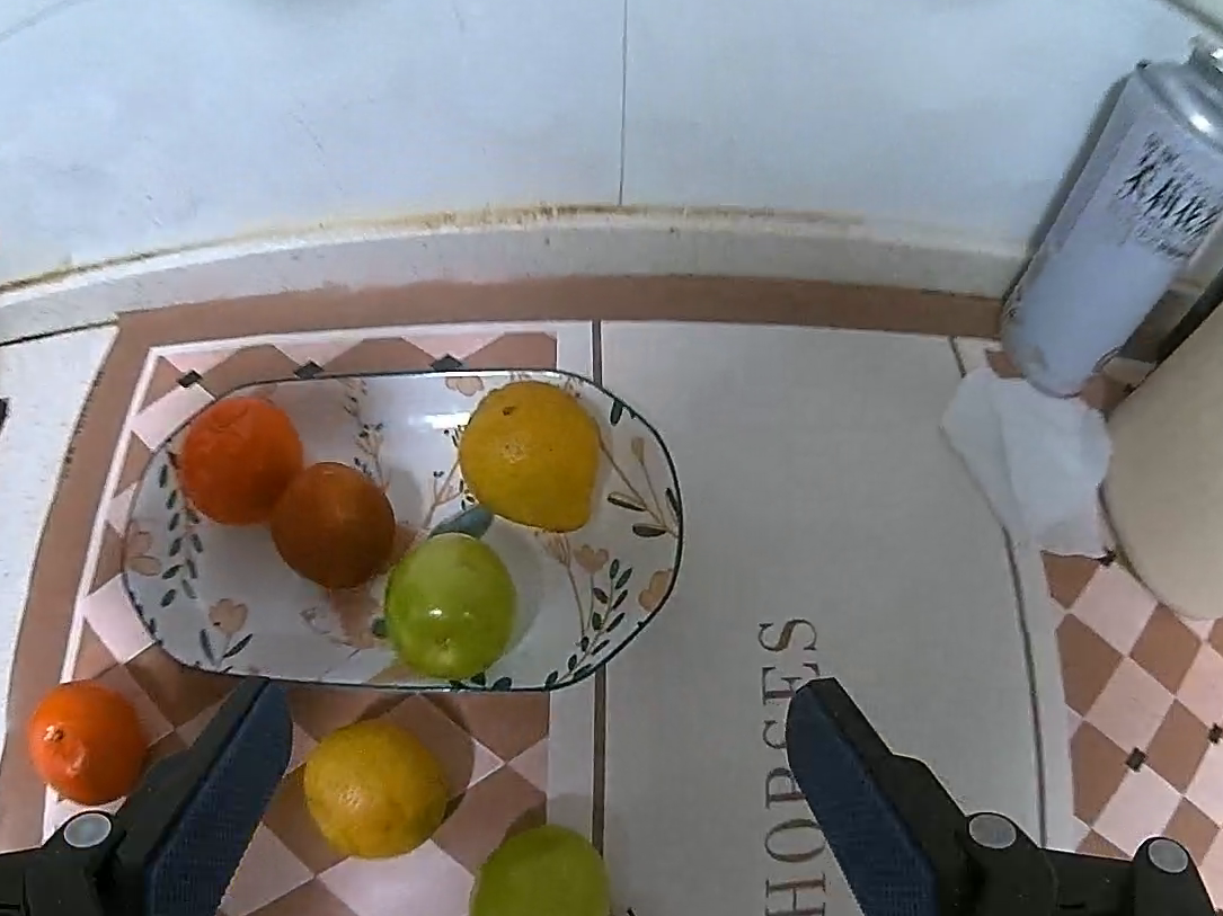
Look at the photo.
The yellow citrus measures 61 mm across.
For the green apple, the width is 52 mm.
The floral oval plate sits 313 mm from the camera.
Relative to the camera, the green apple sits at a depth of 260 mm.
